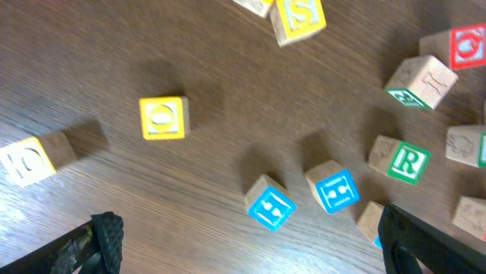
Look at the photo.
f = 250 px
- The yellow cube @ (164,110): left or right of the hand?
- left
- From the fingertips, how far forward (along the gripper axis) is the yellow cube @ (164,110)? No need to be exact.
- 4 in
